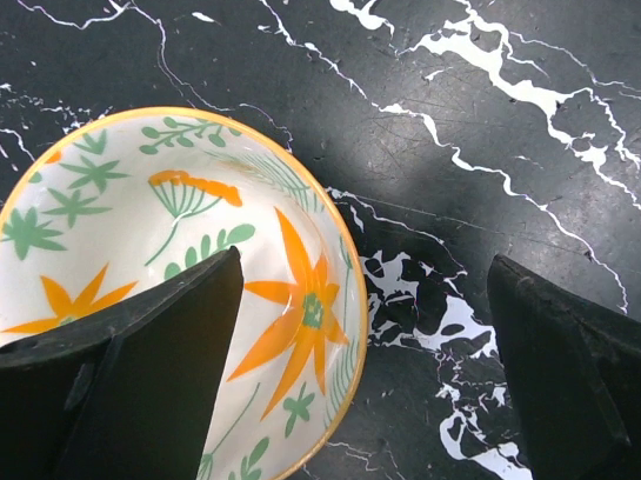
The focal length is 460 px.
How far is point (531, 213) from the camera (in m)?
0.192
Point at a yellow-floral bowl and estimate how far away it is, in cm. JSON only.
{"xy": [147, 191], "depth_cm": 16.2}
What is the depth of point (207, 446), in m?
0.153
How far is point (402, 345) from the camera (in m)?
0.203
